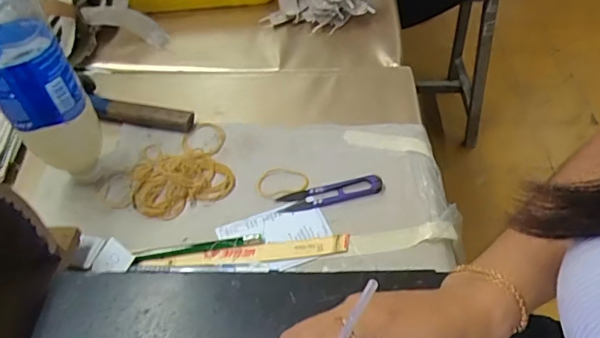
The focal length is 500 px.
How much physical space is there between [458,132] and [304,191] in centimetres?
117.9

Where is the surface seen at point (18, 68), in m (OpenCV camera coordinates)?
(-0.206, -0.074, 0.364)

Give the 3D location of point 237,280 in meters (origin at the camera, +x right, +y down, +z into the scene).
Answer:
(-0.046, 0.083, 0.373)

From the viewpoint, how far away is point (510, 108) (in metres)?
1.662

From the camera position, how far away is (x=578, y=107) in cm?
165.5

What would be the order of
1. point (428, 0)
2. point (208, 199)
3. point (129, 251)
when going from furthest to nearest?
point (428, 0), point (208, 199), point (129, 251)

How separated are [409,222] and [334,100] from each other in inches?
7.50

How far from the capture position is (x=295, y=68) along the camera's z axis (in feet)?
2.048

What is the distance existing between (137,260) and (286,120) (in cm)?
22.2

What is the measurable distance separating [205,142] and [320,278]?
0.712ft

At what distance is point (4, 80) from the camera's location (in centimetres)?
36.9

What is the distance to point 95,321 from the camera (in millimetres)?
348

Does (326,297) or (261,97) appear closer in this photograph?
(326,297)

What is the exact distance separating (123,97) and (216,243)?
228 mm

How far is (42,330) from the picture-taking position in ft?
1.139

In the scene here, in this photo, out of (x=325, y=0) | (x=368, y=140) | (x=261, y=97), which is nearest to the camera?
(x=368, y=140)

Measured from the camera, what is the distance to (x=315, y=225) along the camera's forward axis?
0.454 metres

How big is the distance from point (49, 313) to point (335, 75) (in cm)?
39.5

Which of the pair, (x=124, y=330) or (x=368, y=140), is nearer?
(x=124, y=330)

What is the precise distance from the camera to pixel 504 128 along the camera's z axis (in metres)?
1.623

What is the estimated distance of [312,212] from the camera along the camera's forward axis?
0.461 metres

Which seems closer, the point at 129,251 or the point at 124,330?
the point at 124,330

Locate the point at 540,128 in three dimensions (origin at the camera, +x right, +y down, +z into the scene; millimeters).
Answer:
(789, -133, 1632)
